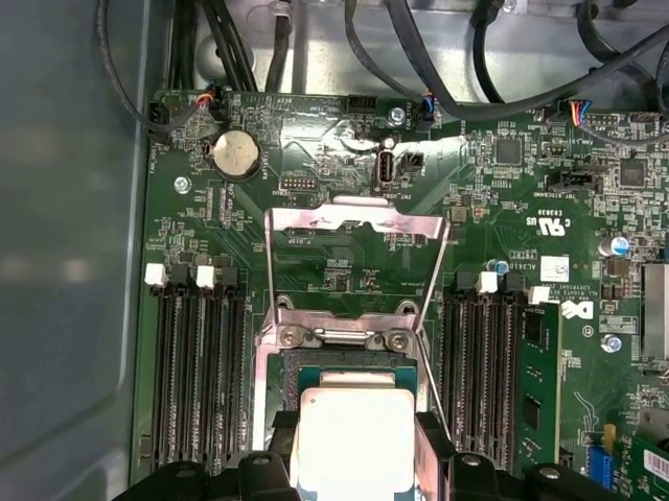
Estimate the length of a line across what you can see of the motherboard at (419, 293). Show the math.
Actual span: about 22.4 cm
Edges: (143, 285), (644, 300)
Apparent span = sqrt((644 - 143)^2 + (300 - 285)^2) = 501 px
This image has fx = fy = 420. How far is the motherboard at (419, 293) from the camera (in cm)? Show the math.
Depth = focal length * actual span / apparent span = 420 * 22.4 / 501 = 18.8 cm
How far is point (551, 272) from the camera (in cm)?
18.6
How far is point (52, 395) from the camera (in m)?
0.13
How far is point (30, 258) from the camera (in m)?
0.12
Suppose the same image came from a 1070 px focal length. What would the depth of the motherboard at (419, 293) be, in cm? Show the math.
Depth = focal length * actual span / apparent span = 1070 * 22.4 / 501 = 47.8 cm
